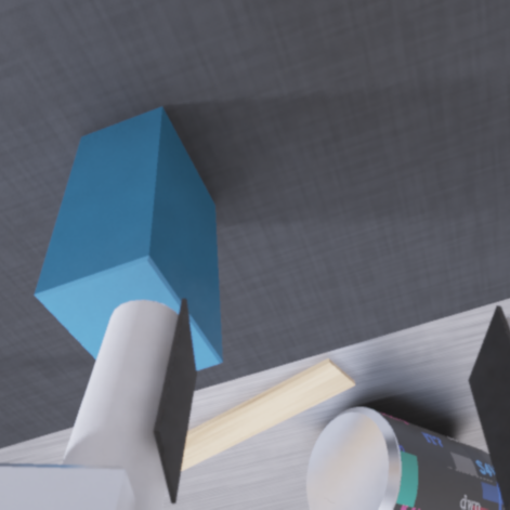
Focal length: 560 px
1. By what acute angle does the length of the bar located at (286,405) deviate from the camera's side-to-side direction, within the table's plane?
Approximately 37°
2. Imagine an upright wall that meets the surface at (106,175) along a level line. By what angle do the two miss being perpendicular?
Approximately 90°
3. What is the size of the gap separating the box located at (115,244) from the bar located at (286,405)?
Approximately 12.0 centimetres
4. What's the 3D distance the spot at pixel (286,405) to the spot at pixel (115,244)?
Approximately 20.4 centimetres
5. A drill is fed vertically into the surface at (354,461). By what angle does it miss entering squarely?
Approximately 90°
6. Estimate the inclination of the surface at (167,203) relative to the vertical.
Approximately 0°
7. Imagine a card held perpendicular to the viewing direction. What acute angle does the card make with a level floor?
Approximately 42°
